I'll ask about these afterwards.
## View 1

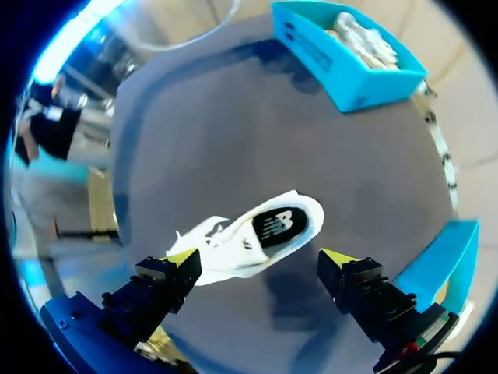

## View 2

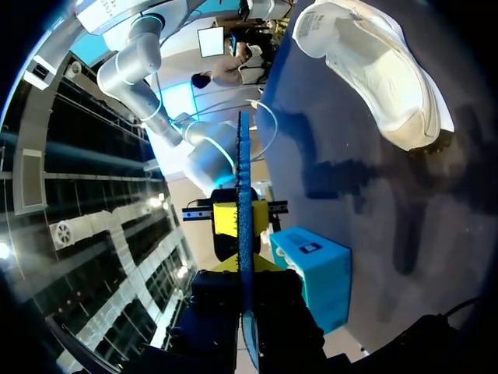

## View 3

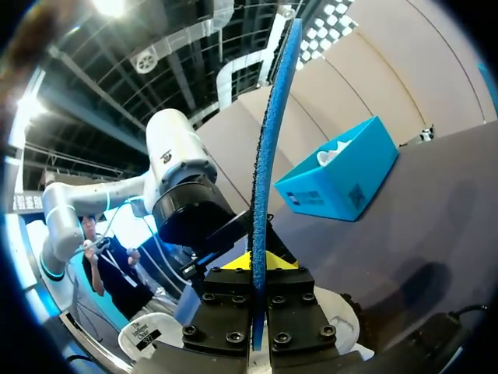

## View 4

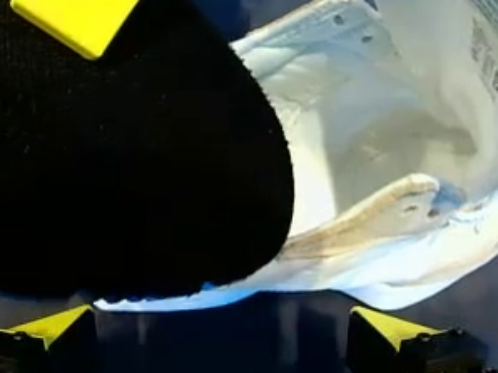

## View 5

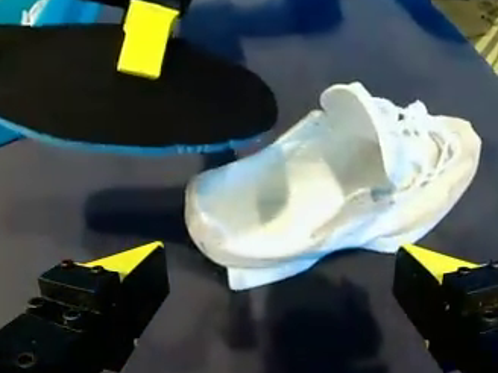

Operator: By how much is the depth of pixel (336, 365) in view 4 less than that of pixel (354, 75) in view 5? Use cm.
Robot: 22.0cm
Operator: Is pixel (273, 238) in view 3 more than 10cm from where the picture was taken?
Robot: yes
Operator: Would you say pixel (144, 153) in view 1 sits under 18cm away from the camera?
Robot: no
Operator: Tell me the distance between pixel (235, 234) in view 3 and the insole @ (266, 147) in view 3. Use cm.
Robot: 13.7cm
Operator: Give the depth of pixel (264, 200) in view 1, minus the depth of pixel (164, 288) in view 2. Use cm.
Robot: -450.1cm
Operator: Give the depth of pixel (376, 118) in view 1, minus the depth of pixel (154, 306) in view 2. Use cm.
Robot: -354.0cm
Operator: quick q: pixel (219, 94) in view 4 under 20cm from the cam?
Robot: yes
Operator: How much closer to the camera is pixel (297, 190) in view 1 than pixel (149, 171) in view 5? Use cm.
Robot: 7.4cm
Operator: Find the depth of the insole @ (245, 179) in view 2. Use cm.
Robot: 8.9cm
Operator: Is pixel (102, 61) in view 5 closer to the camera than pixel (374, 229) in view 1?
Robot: yes
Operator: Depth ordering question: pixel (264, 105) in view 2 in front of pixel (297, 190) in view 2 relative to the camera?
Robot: no
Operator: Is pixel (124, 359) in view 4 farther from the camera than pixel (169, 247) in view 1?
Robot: no
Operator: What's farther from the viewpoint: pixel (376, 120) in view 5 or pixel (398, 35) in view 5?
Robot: pixel (398, 35) in view 5
